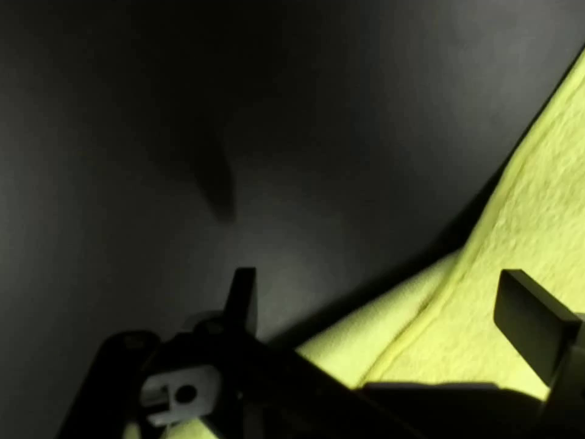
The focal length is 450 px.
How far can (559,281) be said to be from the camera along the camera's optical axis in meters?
0.227

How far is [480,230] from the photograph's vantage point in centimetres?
20.7

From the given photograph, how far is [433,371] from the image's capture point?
0.787ft

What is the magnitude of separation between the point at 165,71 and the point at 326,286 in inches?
4.57

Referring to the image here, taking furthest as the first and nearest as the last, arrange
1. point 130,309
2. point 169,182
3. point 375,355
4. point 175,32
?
point 375,355, point 130,309, point 169,182, point 175,32

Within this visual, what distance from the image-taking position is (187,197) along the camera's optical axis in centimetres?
18.0

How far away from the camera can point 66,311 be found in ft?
0.636

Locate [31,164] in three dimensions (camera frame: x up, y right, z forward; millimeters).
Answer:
(20, -95, 165)

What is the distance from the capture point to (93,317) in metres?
0.197

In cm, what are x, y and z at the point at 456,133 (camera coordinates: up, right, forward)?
(3.6, 6.9, 18.7)

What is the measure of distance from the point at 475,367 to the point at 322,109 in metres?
0.167

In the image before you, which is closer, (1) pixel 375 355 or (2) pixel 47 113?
(2) pixel 47 113

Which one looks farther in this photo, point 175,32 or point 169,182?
point 169,182

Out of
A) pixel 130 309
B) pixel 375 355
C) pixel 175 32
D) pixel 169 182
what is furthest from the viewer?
pixel 375 355

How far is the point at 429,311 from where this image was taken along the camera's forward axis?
22.1 centimetres

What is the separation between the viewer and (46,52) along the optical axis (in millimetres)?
150

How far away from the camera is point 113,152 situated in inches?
6.59

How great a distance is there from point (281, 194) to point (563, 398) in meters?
0.125

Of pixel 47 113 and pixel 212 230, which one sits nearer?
pixel 47 113

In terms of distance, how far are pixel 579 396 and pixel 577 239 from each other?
161mm

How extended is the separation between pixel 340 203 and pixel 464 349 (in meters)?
0.112

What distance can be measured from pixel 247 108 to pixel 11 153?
0.086 metres

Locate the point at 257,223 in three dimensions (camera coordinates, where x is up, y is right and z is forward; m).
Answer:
(-0.002, -0.015, 0.190)
